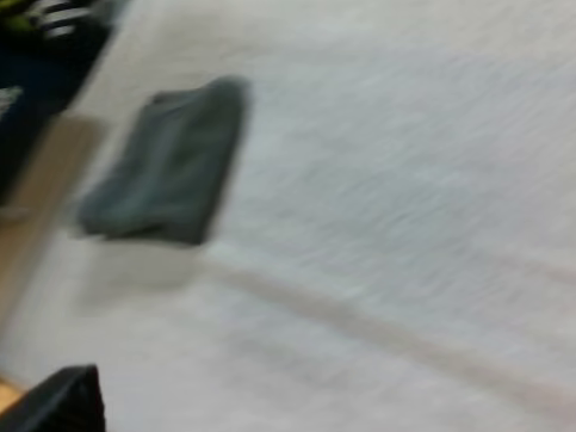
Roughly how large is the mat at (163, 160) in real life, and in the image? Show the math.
Physical size ~ 15.3 cm
Edges: (138, 241), (187, 89)
Size in the image = sqrt((187 - 138)**2 + (241 - 89)**2) = 160 px
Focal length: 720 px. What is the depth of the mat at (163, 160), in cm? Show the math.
Distance = focal length * physical size / size in the image = 720 * 15.3 / 160 = 68.8 cm
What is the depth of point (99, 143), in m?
0.756
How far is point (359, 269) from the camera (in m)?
0.520
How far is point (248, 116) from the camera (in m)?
0.647
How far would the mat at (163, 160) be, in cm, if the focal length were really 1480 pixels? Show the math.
Distance = focal length * physical size / size in the image = 1480 * 15.3 / 160 = 141.5 cm
